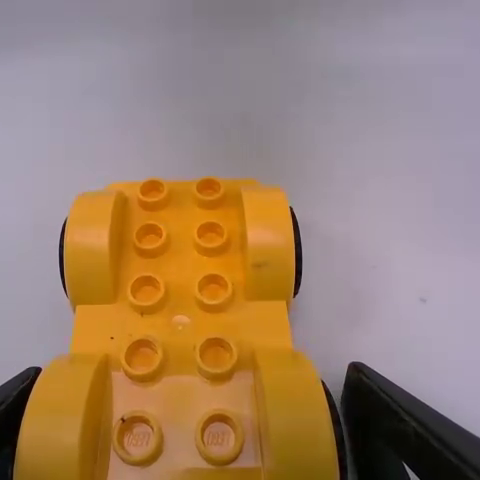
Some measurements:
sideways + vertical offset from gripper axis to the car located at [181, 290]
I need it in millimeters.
4 mm left, 22 mm up
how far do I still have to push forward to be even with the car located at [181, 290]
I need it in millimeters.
~9 mm
